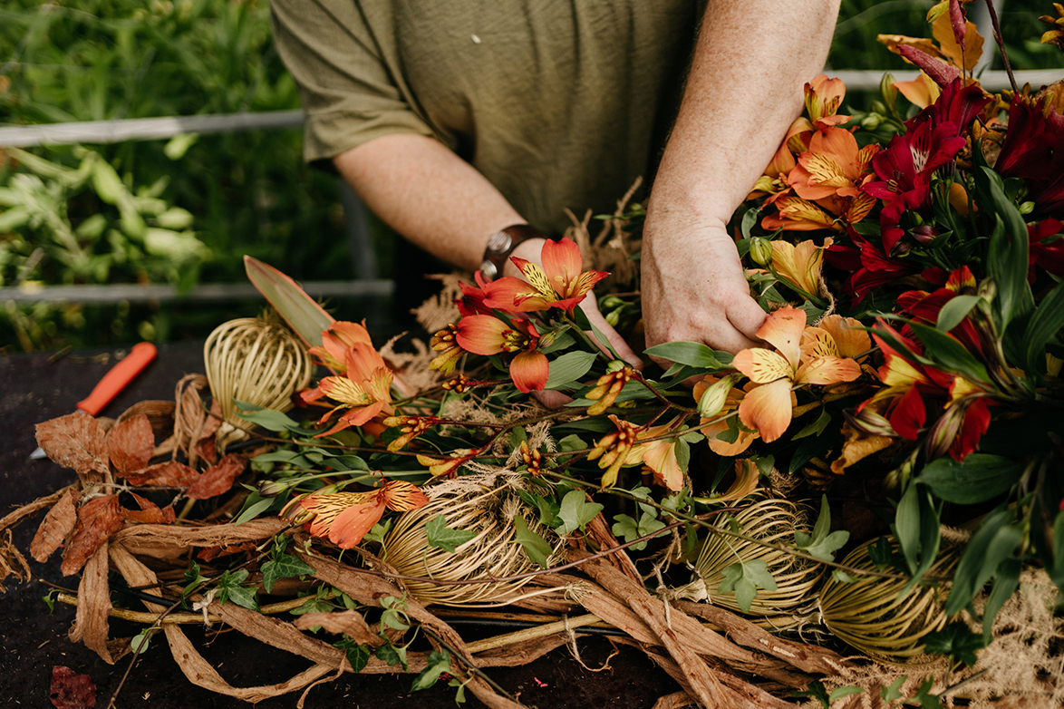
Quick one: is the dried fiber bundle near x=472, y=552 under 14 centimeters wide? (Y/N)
Y

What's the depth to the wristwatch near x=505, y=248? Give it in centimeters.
62.5 centimeters

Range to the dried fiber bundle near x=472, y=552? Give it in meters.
0.439 meters

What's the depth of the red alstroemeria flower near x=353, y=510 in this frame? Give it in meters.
0.416 meters

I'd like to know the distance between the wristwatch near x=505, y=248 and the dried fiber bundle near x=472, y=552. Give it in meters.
0.282 meters

